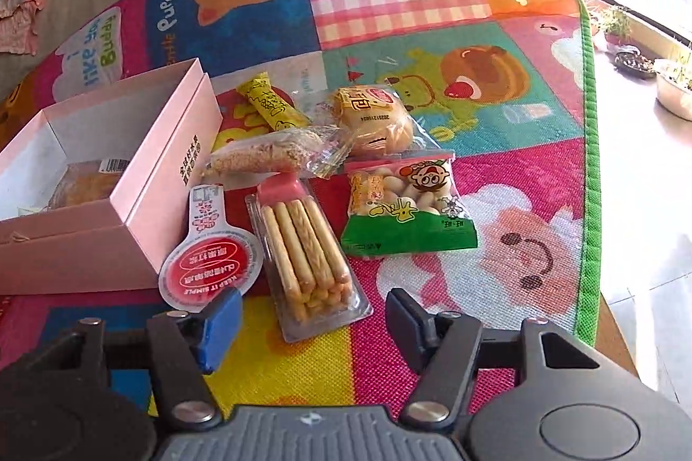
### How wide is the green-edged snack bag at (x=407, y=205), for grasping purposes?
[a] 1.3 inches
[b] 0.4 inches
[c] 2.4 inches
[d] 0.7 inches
c

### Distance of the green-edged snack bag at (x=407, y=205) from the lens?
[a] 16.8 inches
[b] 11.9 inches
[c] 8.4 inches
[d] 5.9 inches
c

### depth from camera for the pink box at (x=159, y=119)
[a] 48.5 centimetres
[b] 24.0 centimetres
b

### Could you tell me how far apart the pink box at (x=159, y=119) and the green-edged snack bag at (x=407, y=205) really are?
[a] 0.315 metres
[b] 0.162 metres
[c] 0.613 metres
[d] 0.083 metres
b

